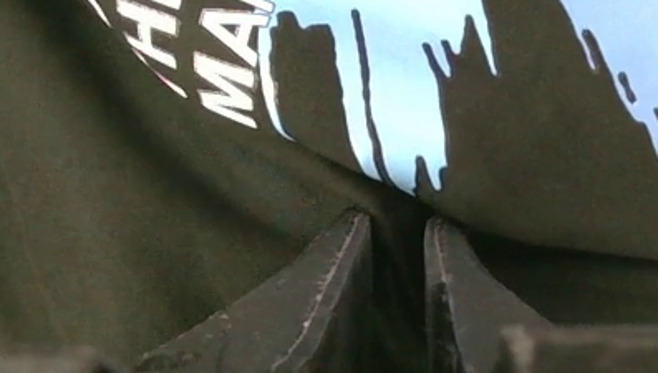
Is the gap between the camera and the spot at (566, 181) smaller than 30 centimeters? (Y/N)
Y.
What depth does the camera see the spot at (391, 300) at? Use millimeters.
144 millimeters.
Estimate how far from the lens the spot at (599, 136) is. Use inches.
5.1 inches.
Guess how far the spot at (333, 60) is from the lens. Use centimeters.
14.2 centimeters.
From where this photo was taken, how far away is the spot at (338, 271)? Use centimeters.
10.8 centimeters.
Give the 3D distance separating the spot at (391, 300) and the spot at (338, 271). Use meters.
0.039 meters.
